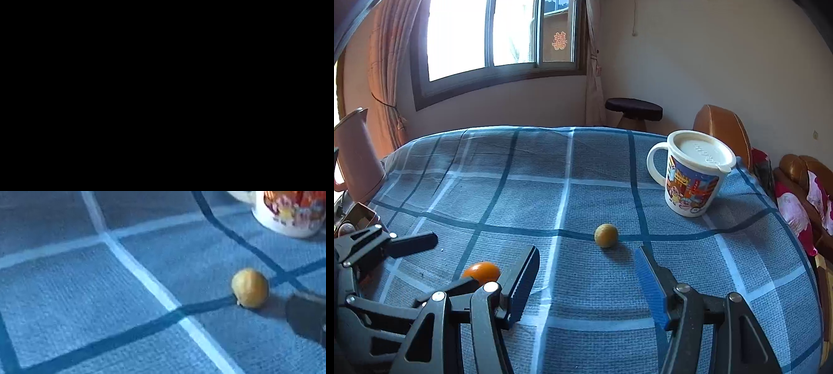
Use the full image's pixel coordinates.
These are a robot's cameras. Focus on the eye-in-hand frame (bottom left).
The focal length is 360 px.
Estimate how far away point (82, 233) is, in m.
0.279
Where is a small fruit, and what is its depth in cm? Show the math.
Pixel: (250, 288)
Edge pixels: (244, 268), (258, 309)
Size in the image = sqrt((258 - 244)^2 + (309 - 268)^2) = 43 px
True size: about 2.8 cm
Distance = focal length * true size / size in the image = 360 * 2.8 / 43 = 23.4 cm
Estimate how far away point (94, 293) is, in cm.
23.6
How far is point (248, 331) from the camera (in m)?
0.211
